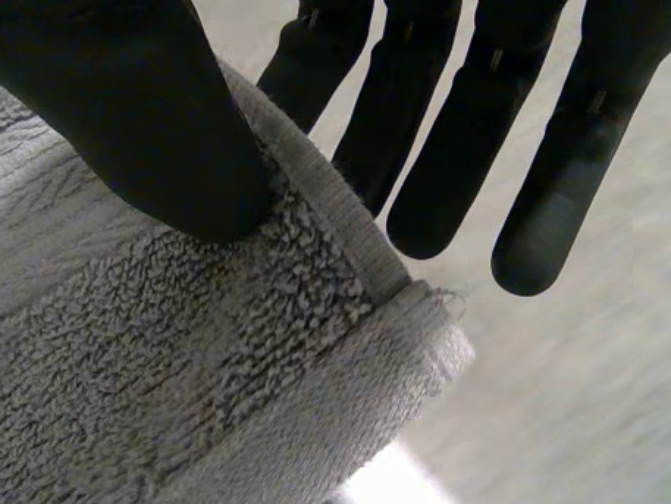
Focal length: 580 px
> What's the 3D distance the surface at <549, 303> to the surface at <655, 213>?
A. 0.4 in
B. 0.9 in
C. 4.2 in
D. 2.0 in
C
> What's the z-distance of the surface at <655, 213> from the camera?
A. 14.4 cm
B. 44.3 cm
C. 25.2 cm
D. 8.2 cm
B
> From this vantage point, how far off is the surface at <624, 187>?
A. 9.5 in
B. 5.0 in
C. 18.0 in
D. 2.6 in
C
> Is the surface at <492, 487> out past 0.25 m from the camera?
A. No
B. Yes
B
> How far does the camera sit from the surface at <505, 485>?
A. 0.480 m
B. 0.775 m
A
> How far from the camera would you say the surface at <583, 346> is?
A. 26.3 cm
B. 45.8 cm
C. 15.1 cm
B
